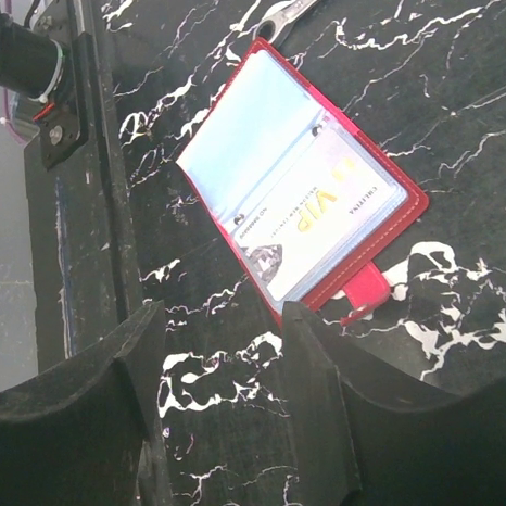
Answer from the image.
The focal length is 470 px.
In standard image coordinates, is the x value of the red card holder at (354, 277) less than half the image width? No.
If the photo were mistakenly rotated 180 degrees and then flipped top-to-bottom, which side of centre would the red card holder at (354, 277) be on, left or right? Left.
